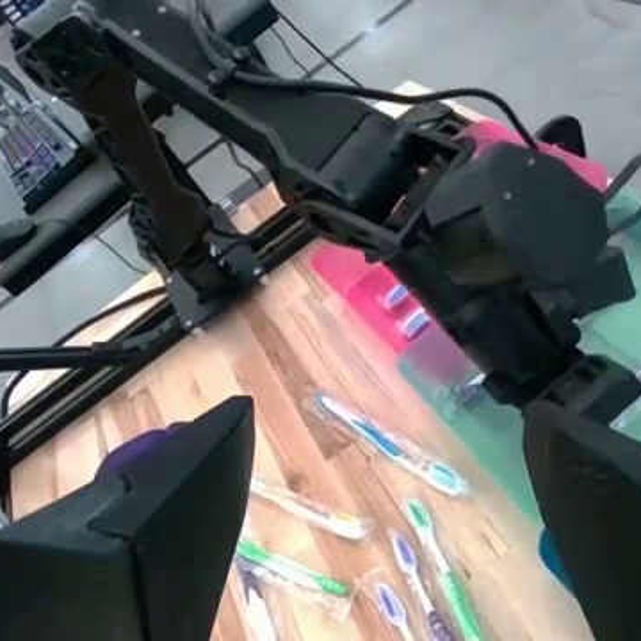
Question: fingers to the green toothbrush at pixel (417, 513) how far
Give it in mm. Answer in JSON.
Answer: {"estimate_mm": 392}

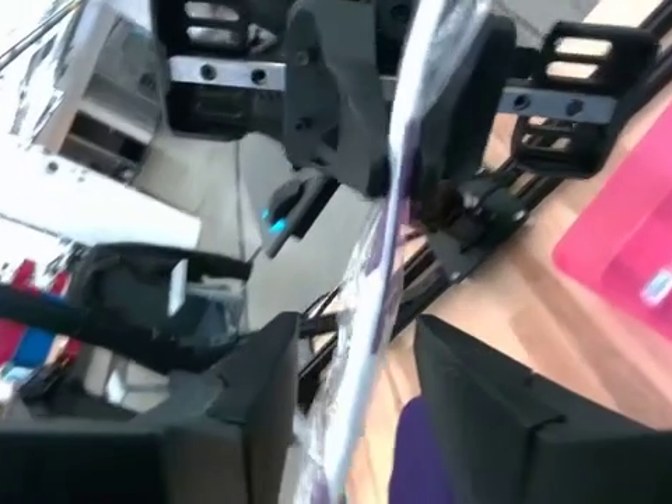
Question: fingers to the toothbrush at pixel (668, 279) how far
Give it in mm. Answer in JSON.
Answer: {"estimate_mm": 406}

